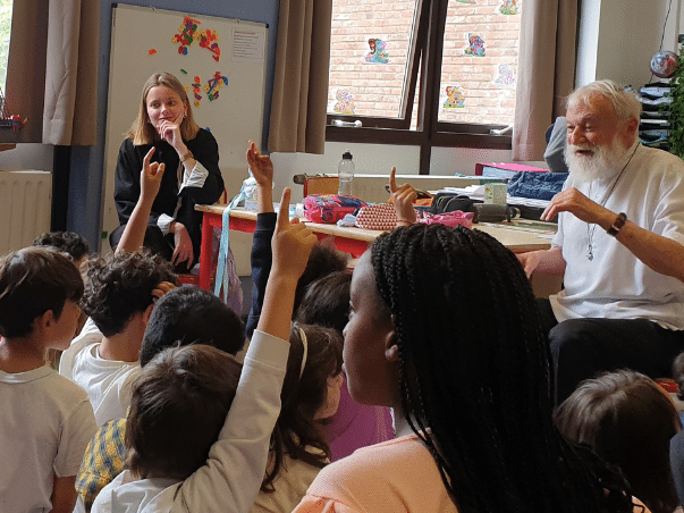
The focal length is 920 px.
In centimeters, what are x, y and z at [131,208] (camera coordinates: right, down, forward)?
(-90, -20, 393)

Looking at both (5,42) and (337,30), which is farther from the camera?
(337,30)

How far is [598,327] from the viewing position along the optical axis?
249 centimetres

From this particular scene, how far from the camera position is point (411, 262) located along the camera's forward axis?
2.81ft

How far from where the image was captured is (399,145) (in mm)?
5828

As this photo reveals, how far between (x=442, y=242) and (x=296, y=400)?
0.64 meters

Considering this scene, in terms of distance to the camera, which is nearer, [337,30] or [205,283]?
[205,283]

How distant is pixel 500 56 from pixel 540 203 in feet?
9.14

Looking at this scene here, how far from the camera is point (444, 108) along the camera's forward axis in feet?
19.9

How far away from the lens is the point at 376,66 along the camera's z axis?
5683mm

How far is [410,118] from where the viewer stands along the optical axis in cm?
587

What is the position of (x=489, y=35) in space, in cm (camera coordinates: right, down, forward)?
(98, -147, 609)

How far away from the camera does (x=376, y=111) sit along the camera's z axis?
5752 millimetres

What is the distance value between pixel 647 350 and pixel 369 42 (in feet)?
11.8

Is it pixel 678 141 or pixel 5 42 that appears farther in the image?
pixel 678 141

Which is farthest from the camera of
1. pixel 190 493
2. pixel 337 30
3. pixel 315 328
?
pixel 337 30

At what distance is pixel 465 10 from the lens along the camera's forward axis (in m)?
5.97

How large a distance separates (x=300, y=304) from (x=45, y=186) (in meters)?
2.65

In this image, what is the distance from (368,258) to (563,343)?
65.5 inches

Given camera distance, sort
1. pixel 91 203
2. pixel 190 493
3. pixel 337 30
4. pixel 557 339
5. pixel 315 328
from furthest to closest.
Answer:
pixel 337 30 → pixel 91 203 → pixel 557 339 → pixel 315 328 → pixel 190 493

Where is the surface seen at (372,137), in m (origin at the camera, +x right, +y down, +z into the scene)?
(0.19, -0.73, 5.66)

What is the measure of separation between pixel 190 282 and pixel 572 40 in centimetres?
363

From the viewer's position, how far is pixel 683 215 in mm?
2507
